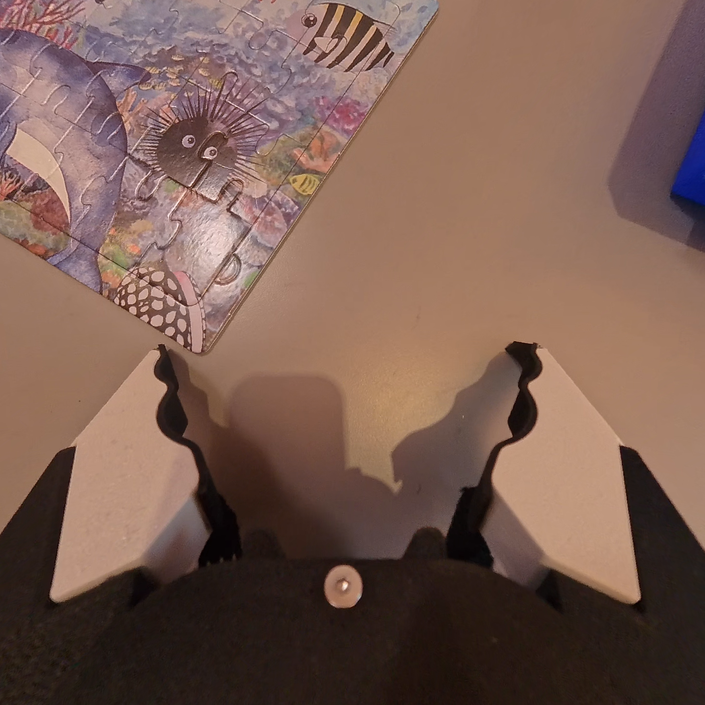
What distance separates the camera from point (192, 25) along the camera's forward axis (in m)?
0.171

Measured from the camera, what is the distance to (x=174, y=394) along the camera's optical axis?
94 millimetres

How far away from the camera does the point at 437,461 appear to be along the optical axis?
0.133m

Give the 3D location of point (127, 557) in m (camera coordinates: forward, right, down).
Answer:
(0.055, -0.039, 0.036)

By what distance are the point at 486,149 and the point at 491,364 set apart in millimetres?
104

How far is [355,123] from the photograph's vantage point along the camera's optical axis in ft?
0.529

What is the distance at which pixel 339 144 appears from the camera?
0.522 feet

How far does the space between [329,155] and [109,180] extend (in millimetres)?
105

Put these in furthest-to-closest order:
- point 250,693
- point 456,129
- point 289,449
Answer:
point 456,129 → point 289,449 → point 250,693

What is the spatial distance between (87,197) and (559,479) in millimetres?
213

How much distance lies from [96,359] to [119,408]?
7.2cm

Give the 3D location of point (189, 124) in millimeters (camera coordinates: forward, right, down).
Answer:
(160, -79, -110)

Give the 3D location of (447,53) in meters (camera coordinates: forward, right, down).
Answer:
(0.169, 0.048, -0.150)

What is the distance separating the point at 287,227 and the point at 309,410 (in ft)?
0.276

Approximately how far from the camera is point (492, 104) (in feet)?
0.538

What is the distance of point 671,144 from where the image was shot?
6.31 inches

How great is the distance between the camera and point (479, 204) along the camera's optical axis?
0.154 m

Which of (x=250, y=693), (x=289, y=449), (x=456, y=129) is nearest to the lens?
(x=250, y=693)

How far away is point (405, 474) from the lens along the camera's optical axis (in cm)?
13.2

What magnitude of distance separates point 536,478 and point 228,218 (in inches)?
6.10

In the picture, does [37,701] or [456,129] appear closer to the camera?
[37,701]

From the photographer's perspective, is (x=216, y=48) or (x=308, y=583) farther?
(x=216, y=48)
